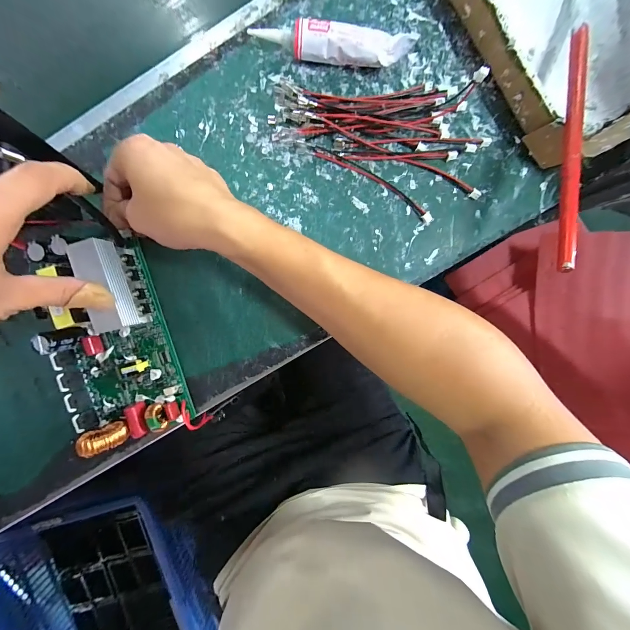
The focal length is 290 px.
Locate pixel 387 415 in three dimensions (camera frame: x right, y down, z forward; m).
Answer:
(0.108, 0.149, 0.437)

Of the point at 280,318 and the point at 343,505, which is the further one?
the point at 343,505

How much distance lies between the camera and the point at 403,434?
43.1 cm

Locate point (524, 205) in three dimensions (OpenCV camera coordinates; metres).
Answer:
(0.189, -0.098, 0.264)

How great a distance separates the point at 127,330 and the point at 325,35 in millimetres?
303

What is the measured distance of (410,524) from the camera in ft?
1.09

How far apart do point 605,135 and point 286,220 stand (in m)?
0.28

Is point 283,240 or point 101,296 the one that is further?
point 101,296

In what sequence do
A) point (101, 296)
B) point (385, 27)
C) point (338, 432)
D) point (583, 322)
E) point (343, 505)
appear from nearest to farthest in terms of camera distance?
point (101, 296), point (385, 27), point (343, 505), point (338, 432), point (583, 322)

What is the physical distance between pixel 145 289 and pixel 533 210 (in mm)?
359

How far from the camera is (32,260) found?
0.775 feet

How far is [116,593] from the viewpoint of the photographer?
82.2 centimetres

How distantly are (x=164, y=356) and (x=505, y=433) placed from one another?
27.9 centimetres

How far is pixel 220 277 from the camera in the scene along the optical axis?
27.9cm

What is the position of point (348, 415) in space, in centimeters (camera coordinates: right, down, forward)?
(4.9, 15.0, 43.7)

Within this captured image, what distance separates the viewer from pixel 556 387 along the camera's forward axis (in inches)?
30.38

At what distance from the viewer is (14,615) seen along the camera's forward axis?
0.77 m

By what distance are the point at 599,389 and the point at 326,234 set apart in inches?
35.70

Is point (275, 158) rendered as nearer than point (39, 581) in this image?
Yes

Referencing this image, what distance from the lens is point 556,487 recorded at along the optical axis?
0.507 feet

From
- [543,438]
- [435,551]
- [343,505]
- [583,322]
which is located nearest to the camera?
[543,438]

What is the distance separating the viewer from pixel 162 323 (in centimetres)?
27.6

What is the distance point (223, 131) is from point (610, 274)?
81.3 centimetres
